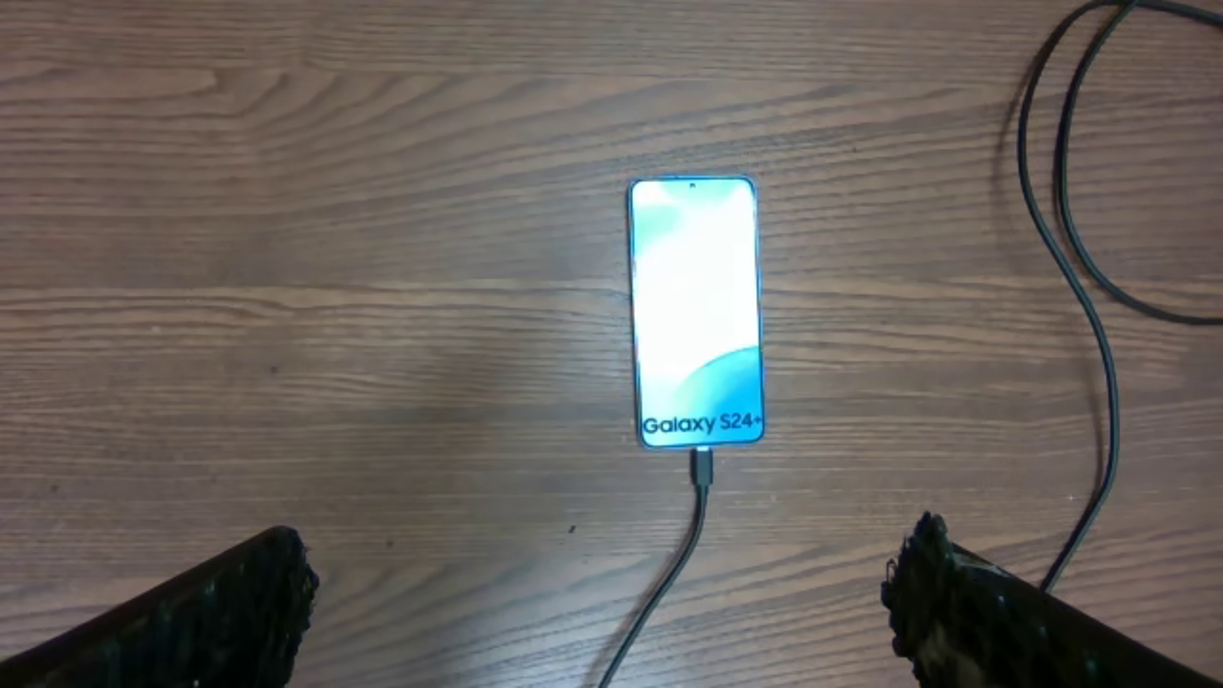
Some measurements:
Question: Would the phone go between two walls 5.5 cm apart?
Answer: nope

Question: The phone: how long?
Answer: 15.5 cm

